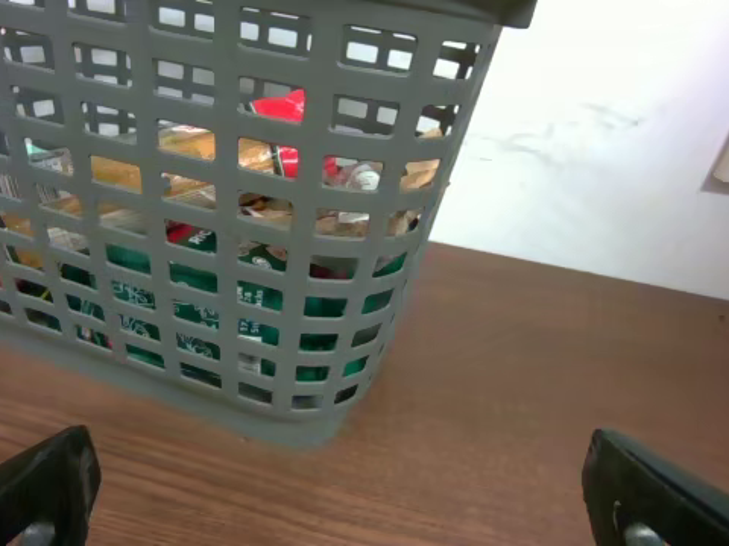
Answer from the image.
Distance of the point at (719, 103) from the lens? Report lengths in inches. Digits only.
20.5
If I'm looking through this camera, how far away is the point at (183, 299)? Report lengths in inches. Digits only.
9.6
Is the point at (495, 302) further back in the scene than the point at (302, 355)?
Yes.
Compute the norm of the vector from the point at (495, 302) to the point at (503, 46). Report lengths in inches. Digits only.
10.5
